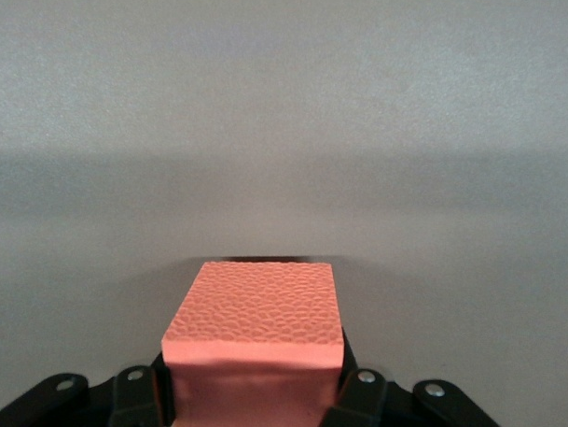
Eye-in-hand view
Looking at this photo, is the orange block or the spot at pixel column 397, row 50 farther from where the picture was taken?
the spot at pixel column 397, row 50

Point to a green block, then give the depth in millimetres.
No green block in view, so I can't say.

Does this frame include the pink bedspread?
no

